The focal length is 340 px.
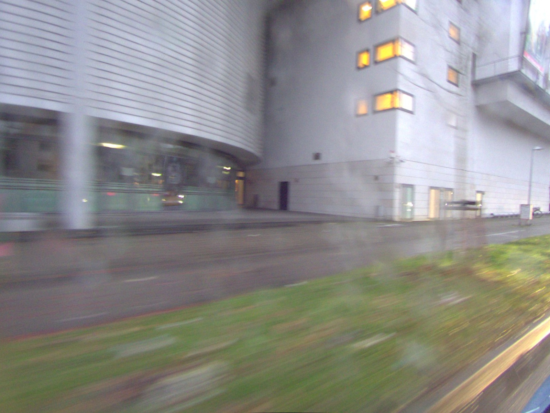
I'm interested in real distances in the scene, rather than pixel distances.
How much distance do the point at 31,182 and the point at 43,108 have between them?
2.71 meters

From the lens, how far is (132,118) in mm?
12571

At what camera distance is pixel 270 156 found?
29.1m

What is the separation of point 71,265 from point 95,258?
23.8 inches

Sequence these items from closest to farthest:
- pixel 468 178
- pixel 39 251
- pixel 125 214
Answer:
pixel 39 251 → pixel 125 214 → pixel 468 178

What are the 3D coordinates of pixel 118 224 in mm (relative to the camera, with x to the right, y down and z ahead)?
(-4908, 558, 10939)

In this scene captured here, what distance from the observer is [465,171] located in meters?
24.6

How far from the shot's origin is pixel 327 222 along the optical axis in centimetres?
1554

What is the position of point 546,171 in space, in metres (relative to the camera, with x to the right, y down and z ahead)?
(30.56, -3.80, 37.02)

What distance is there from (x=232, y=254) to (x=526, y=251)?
705 centimetres

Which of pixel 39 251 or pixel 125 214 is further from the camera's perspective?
pixel 125 214

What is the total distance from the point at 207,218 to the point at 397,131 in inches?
472

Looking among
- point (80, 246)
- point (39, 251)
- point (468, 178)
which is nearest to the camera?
point (39, 251)

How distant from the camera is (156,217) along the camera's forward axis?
13.5 meters

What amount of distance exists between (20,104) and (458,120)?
81.2 feet

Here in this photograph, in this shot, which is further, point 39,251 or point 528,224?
point 528,224

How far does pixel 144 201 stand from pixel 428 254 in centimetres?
1149

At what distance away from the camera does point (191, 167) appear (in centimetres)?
2732

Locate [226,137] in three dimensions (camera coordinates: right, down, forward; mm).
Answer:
(-2326, -3213, 16575)

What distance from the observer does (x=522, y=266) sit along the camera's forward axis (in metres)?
6.39

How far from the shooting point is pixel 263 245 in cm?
894

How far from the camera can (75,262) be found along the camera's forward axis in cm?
634

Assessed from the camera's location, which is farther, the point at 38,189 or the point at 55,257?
the point at 38,189
